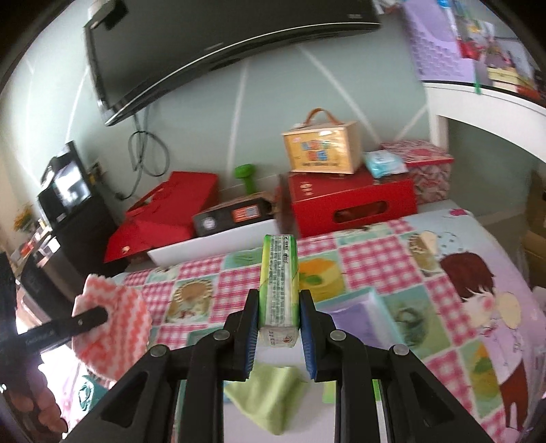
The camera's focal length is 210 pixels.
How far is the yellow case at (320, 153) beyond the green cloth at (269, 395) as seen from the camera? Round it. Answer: 14 in
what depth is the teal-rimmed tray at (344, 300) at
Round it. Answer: 11 in
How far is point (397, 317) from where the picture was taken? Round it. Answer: 10 in
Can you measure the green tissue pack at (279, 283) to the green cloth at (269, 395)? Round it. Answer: 7 in
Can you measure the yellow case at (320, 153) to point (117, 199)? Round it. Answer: 36 in
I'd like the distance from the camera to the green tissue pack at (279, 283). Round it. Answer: 4 in
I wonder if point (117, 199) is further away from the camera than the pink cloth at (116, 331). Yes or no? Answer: Yes
